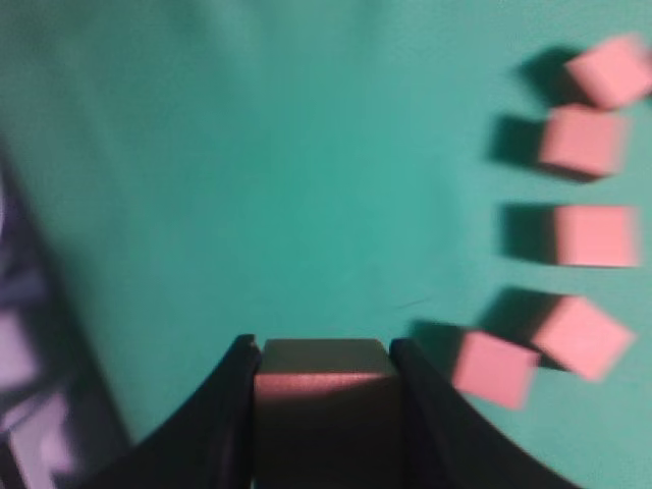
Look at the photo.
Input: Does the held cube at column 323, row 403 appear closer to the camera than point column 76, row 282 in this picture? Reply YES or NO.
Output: YES
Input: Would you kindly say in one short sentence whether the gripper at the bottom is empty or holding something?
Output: The gripper is holding something reddish.
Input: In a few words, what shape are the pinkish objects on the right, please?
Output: Cube-shaped
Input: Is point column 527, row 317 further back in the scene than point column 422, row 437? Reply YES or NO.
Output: YES
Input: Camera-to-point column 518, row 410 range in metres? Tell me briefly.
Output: That's 0.265 metres.
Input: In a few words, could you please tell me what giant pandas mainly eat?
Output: Mostly bamboo
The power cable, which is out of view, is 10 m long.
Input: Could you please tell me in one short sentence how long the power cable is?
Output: The power cable is 10 m long.
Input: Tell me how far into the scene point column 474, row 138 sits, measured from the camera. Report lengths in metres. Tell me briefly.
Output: I'd say 0.283 metres.
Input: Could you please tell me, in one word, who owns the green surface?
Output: Unknown
